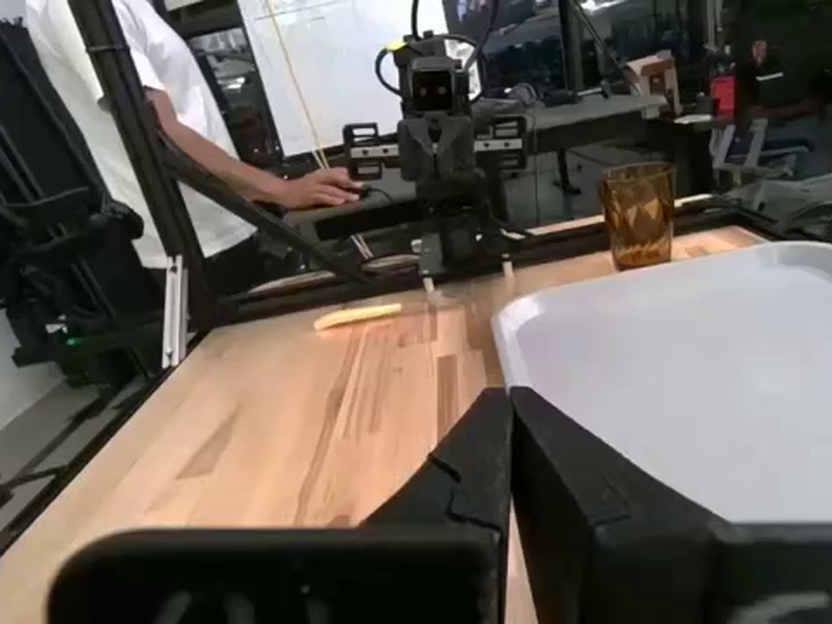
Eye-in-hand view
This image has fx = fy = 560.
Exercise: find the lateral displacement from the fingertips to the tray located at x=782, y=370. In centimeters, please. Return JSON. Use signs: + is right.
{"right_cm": 23.2}

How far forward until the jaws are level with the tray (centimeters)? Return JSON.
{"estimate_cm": 28.3}

